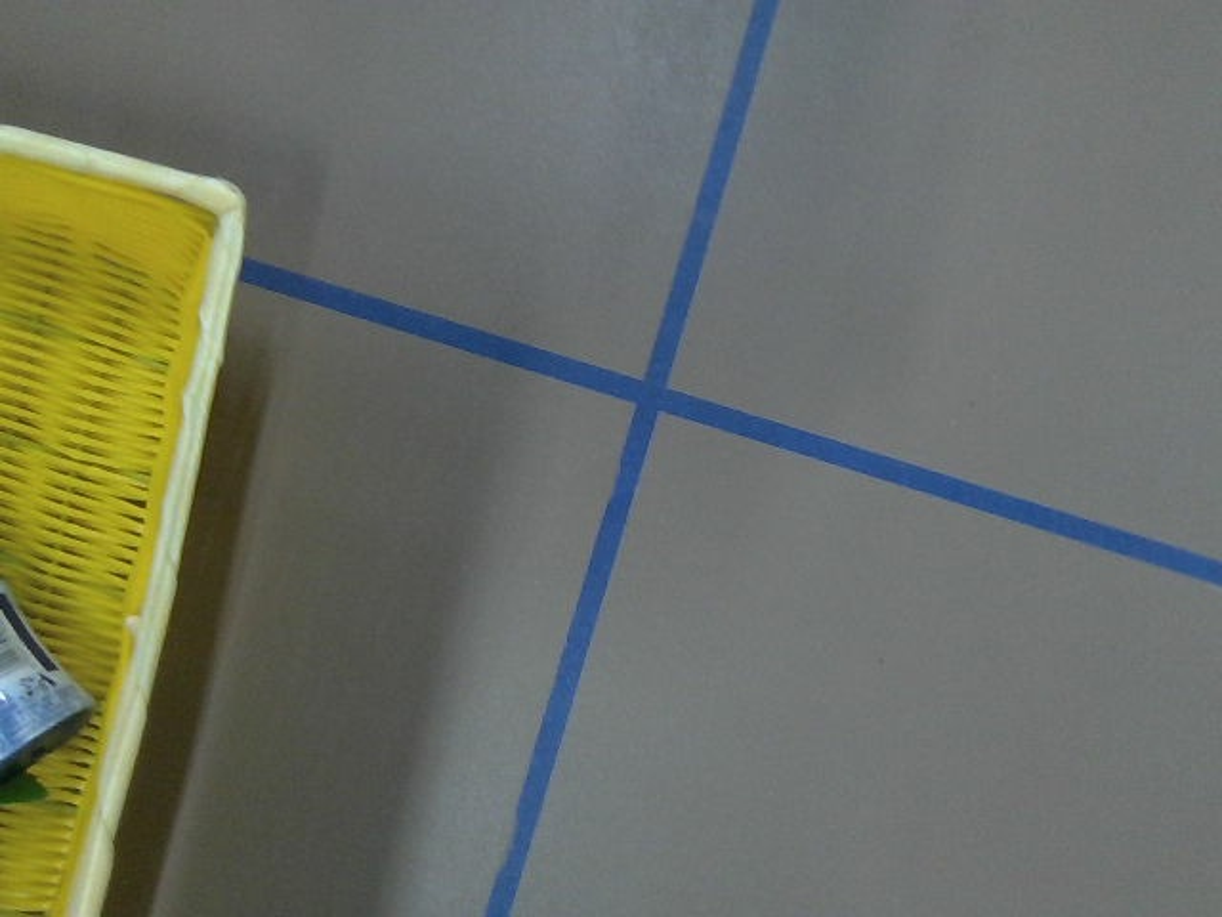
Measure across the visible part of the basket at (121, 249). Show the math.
Actual span ≈ 21.7 cm
Edge pixels: (122, 157), (122, 810)
Span in the image = 810 - 157 = 653 px
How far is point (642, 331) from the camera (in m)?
0.374
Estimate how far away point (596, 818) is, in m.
0.369
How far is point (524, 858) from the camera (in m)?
0.366
